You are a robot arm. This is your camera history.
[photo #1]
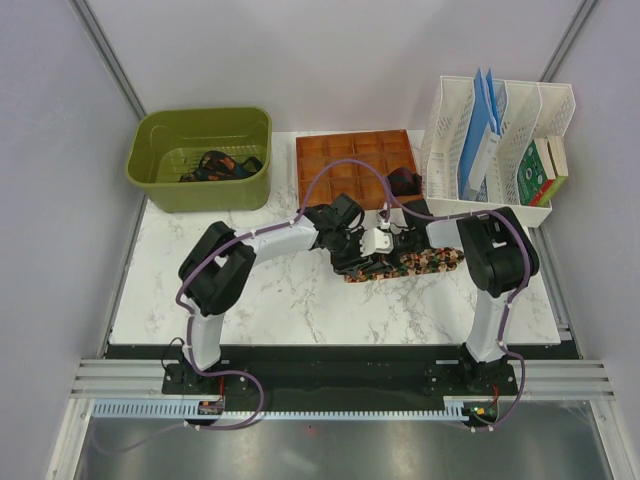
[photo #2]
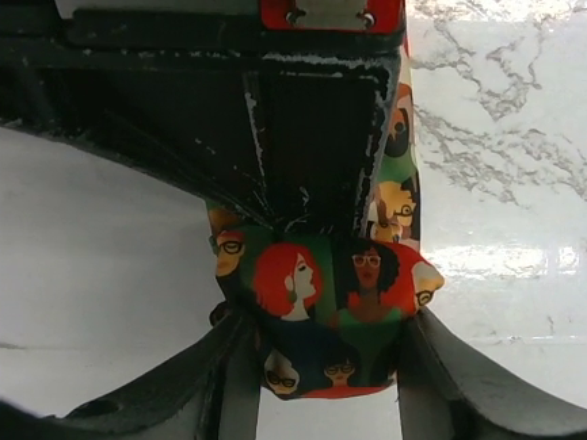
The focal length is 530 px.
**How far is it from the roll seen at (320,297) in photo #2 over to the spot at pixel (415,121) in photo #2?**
67mm

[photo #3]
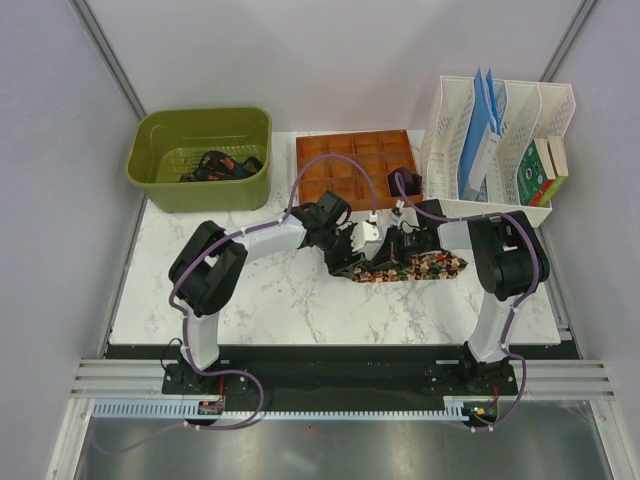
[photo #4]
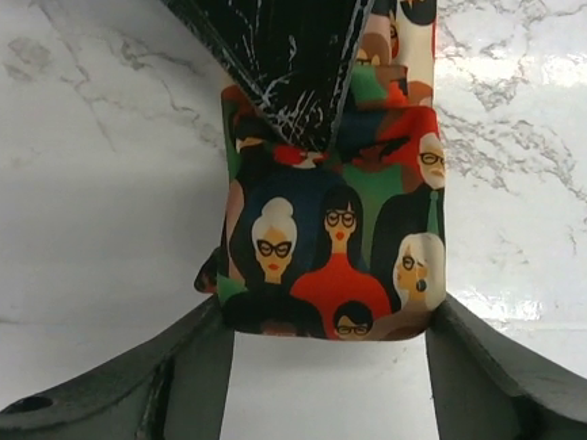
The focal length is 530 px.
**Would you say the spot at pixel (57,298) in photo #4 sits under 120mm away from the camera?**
Nope

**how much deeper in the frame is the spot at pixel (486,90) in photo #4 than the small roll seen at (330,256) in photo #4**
43mm

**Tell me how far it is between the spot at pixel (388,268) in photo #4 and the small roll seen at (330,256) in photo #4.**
14mm

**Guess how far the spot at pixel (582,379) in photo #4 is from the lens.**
83mm

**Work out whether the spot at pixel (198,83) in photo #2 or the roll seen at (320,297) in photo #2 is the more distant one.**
The roll seen at (320,297) in photo #2

